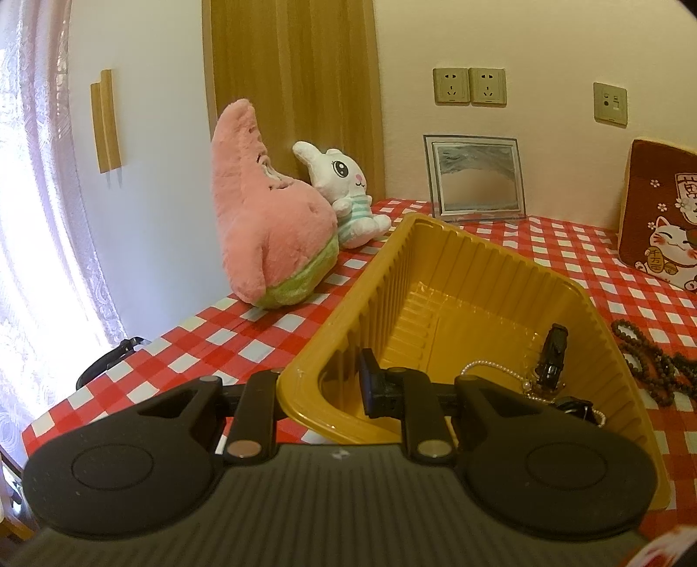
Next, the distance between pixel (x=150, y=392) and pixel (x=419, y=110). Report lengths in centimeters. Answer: 77.2 centimeters.
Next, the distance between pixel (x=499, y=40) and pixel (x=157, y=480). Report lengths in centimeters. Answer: 83.6 centimeters.
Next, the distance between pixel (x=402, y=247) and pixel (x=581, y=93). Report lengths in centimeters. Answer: 64.7 centimeters.
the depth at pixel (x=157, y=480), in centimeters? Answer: 4.5 centimeters.
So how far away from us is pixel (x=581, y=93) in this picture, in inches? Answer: 18.7 inches.
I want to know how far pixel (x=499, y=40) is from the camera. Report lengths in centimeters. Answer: 51.8 centimeters.
